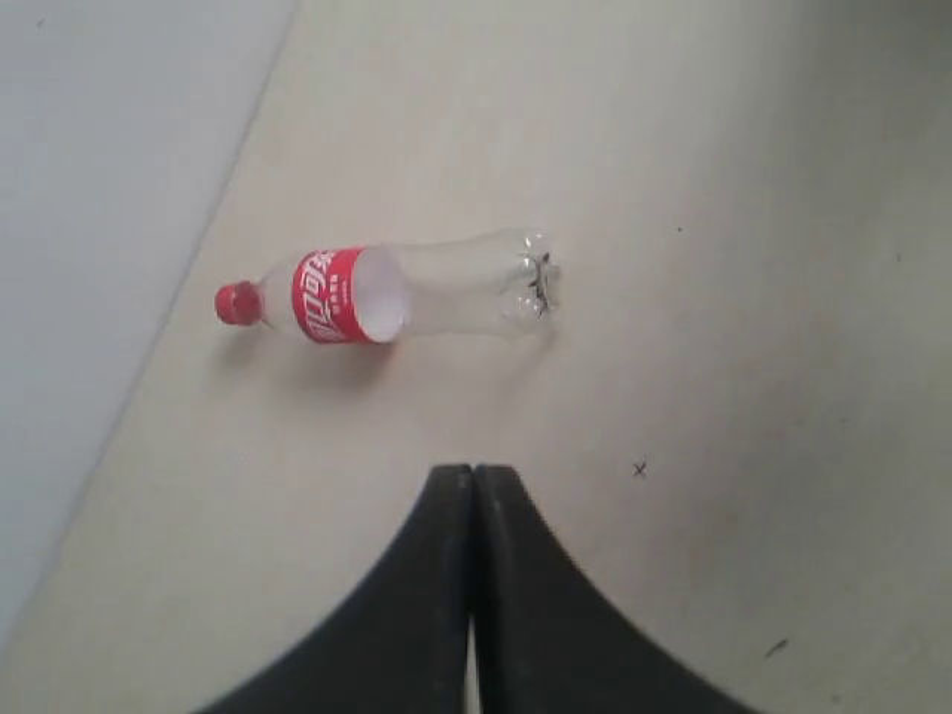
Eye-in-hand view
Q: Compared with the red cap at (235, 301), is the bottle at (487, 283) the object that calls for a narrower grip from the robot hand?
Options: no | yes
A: no
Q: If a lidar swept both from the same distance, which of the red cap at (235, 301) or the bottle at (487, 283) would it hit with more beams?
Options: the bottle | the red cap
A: the bottle
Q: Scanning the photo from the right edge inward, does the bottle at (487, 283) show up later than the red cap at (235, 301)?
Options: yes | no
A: no
